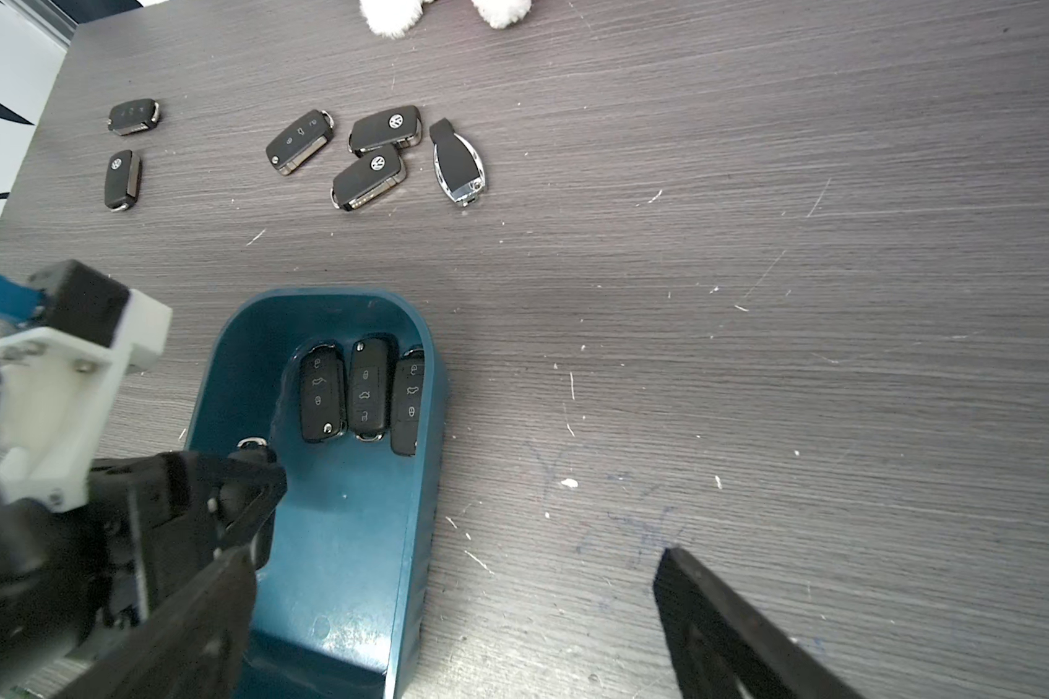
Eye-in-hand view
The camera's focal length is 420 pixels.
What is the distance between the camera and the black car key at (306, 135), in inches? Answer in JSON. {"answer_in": 15.3}
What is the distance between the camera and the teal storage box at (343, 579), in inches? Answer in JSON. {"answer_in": 11.1}
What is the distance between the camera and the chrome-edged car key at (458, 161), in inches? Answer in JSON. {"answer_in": 13.0}
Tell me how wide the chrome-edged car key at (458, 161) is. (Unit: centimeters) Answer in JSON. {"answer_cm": 3.5}
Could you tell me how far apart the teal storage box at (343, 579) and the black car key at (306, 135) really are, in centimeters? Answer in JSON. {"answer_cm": 35.0}
